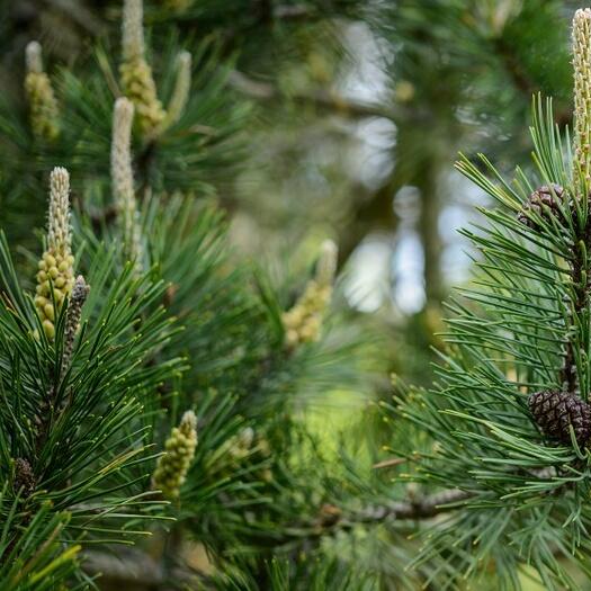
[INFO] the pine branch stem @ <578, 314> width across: 0.010 m
